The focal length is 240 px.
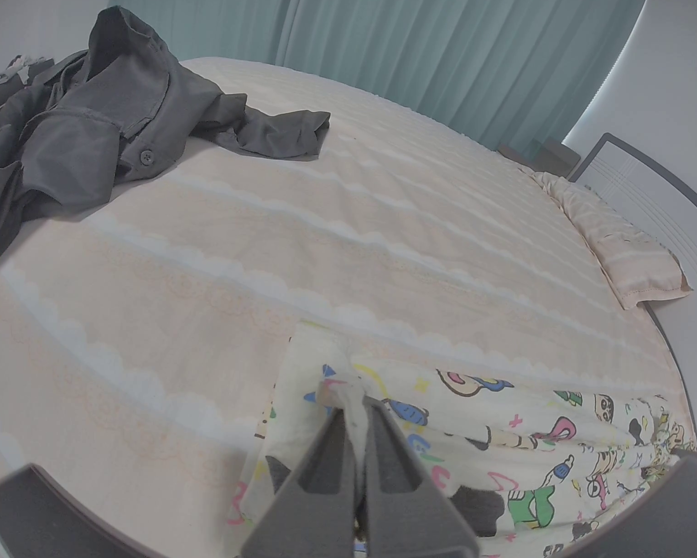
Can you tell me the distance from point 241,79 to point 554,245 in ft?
2.794

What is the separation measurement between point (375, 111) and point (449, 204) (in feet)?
1.550

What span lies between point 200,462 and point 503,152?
5.787ft

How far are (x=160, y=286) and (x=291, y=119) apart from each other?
0.882 ft

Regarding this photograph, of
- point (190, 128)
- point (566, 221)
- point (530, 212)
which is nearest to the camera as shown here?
point (190, 128)

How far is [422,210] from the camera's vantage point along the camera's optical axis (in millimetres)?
254

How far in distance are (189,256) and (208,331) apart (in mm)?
55

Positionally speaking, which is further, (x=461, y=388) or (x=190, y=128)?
(x=190, y=128)

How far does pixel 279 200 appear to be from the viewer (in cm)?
19.2

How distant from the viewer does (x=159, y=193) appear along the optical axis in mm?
162

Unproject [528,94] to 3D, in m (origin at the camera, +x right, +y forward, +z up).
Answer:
(1.026, 0.917, 1.071)

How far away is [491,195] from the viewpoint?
400 mm

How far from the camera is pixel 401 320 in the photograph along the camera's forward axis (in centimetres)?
14.9

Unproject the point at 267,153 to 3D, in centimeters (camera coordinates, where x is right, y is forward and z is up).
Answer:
(-9.0, 23.5, 13.8)

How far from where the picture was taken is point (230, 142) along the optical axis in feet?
0.740

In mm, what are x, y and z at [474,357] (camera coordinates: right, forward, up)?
(87, 147, -54)

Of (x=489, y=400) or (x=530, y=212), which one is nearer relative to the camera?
(x=489, y=400)

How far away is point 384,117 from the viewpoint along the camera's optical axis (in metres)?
0.556

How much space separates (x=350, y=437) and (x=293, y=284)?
96mm

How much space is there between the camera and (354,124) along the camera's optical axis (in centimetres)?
40.6

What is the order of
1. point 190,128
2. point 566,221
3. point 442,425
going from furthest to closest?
point 566,221, point 190,128, point 442,425

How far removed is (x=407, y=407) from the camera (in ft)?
0.301

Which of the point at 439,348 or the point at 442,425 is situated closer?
the point at 442,425
